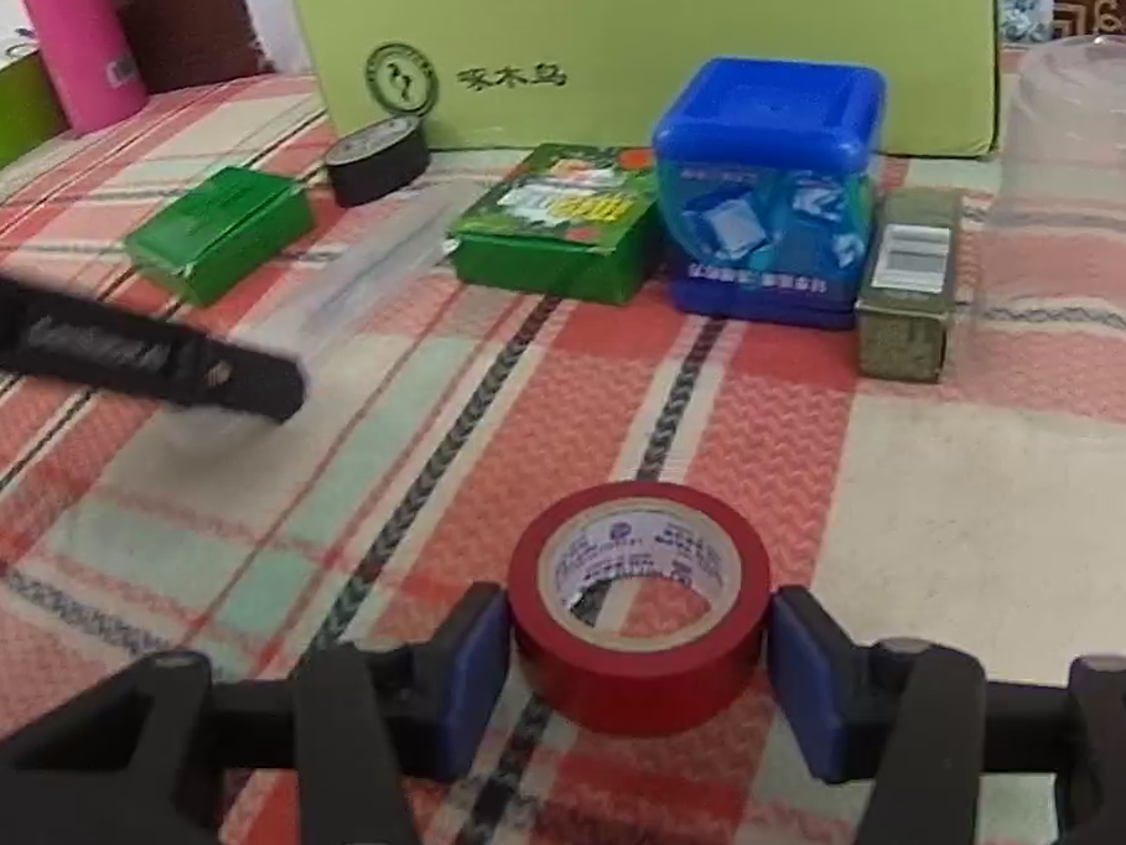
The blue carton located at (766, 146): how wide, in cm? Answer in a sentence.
From the image, the width of the blue carton located at (766, 146) is estimated at 5.4 cm.
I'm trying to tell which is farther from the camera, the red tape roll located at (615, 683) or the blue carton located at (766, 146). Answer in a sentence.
When the red tape roll located at (615, 683) and the blue carton located at (766, 146) are compared by camera distance, the farther is the blue carton.
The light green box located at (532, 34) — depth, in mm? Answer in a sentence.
From where the picture was taken, the light green box located at (532, 34) is about 324 mm away.
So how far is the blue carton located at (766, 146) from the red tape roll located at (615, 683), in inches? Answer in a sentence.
The Euclidean distance from the blue carton located at (766, 146) to the red tape roll located at (615, 683) measures 5.4 in.
